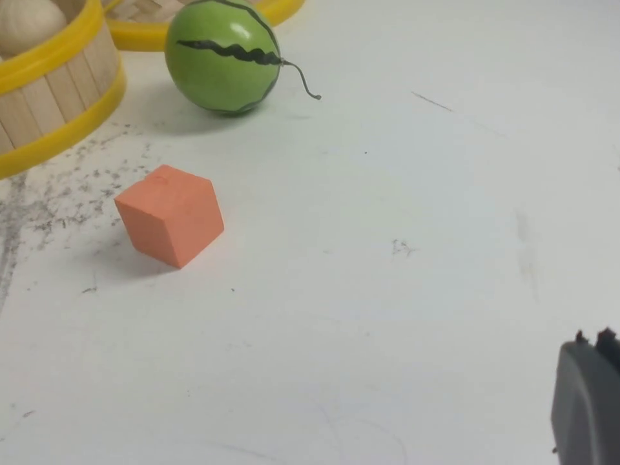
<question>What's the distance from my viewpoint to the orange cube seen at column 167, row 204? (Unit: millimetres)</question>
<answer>I'd estimate 296 mm.</answer>
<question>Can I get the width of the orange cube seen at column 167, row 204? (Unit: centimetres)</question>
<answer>Somewhere near 5.4 cm.</answer>
